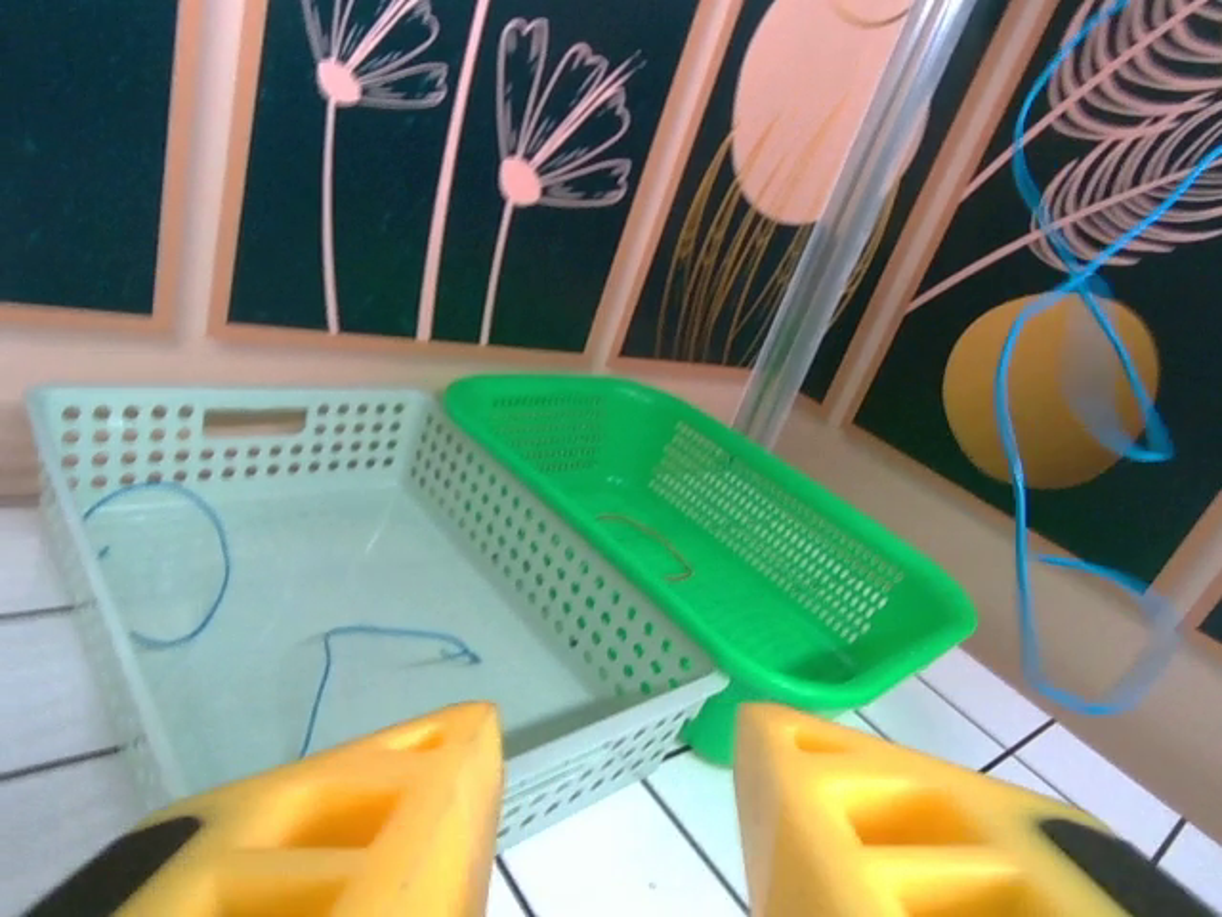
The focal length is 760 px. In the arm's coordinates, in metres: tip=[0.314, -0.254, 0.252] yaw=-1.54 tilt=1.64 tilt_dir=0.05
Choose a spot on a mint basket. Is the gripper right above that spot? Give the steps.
Mint basket: at (573, 736)
Going straight down, the gripper lands: below the picture
Offset right in the picture ~ 0.034 m
Offset up in the picture ~ 0.174 m
Picture right, in the arm's axes = (cos(yaw), sin(yaw)) = (cos(-1.54), sin(-1.54)) = (0.031, -1.000)
Picture up, in the arm's axes = (-sin(yaw), cos(yaw)) = (1.000, 0.031)
Move = offset right * picture right + offset up * picture up = 0.034 * (0.031, -1.000) + 0.174 * (1.000, 0.031) = (0.175, -0.029) m
Target = tip + move = (0.314, -0.254) + (0.175, -0.029) = (0.489, -0.283) m
Length of the move = sqrt(0.175**2 + (-0.029)**2) = 0.177 m
Lined up (within 0.02 m)? 0.177 >= 0.02, so no
